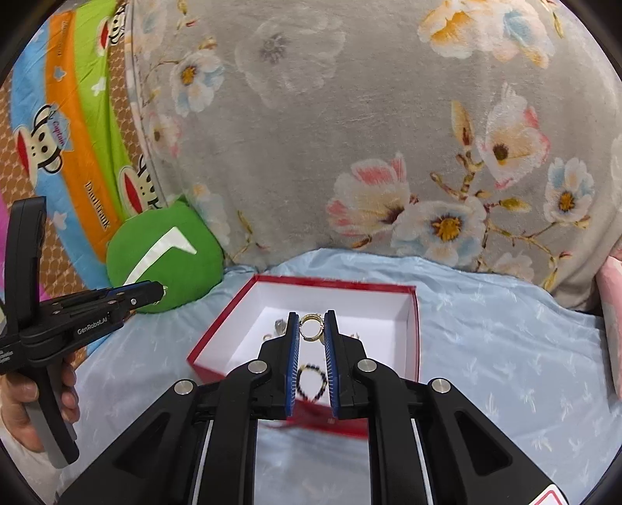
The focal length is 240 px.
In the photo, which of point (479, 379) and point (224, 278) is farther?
point (224, 278)

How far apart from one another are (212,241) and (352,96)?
0.518 meters

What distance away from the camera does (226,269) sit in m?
0.701

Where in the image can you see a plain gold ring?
(311, 327)

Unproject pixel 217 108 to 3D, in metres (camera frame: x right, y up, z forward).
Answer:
(-0.203, 0.328, 0.412)

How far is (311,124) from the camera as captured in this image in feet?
1.291

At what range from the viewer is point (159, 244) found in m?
0.557

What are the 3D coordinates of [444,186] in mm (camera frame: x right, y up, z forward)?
(251, 141, 392)

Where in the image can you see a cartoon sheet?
[58, 136]

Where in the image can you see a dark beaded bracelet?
(311, 383)

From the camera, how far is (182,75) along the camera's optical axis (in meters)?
0.369

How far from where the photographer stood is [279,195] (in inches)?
20.55

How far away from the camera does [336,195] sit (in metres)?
0.480

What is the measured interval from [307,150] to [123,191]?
0.557 meters

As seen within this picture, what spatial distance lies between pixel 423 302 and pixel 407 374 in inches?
7.31

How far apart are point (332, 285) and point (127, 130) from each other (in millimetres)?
697

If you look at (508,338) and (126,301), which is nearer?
(126,301)

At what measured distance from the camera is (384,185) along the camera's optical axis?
434 millimetres

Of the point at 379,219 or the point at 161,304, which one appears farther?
the point at 161,304

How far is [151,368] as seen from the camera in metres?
0.390
